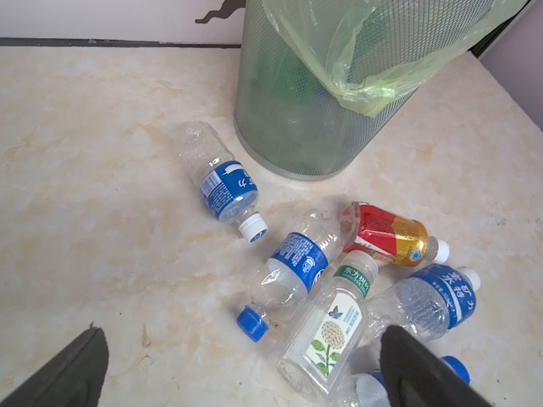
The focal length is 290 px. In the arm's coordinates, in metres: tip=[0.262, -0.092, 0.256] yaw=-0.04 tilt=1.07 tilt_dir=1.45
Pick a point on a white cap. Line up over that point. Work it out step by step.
White cap: at (251, 227)
Where the gripper would land: (205, 379)
Gap right in the image: about 0.045 m
Gap up in the image: about 0.139 m
Image right, in the arm's axes = (cos(yaw), sin(yaw)) = (cos(-0.04), sin(-0.04)) = (0.999, -0.040)
Image up, in the arm's axes = (-sin(yaw), cos(yaw)) = (0.040, 0.999)
Move = gap right * image right + gap up * image up = 0.045 * (0.999, -0.040) + 0.139 * (0.040, 0.999) = (0.051, 0.137) m
Goal = tip + move = (0.262, -0.092) + (0.051, 0.137) = (0.313, 0.045) m
Distance to move = sqrt(0.051^2 + 0.137^2) = 0.146 m
Lined up already (within 0.02 m)? 0.146 >= 0.02, so no
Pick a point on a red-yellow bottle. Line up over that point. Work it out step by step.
Red-yellow bottle: at (394, 238)
Where the gripper would land: (205, 379)
Gap right in the image: about 0.218 m
Gap up in the image: about 0.132 m
Image right, in the arm's axes = (cos(yaw), sin(yaw)) = (cos(-0.04), sin(-0.04)) = (0.999, -0.040)
Image up, in the arm's axes = (-sin(yaw), cos(yaw)) = (0.040, 0.999)
Move = gap right * image right + gap up * image up = 0.218 * (0.999, -0.040) + 0.132 * (0.040, 0.999) = (0.223, 0.123) m
Goal = tip + move = (0.262, -0.092) + (0.223, 0.123) = (0.485, 0.031) m
Distance to move = sqrt(0.223^2 + 0.123^2) = 0.255 m
Lined up already (within 0.02 m)? 0.255 >= 0.02, so no
